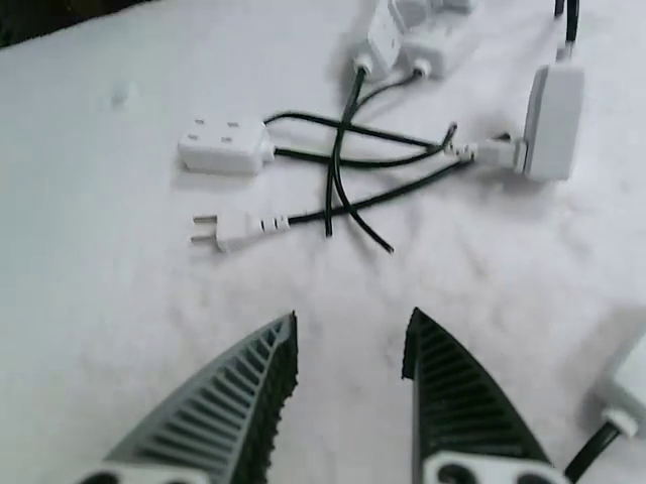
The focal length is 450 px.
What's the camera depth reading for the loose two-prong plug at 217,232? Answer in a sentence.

The z-distance from the camera to the loose two-prong plug at 217,232 is 23.7 cm.

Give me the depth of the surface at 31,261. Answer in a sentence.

The camera's distance to the surface at 31,261 comes out to 27.1 cm.

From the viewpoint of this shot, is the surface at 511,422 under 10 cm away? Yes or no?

yes

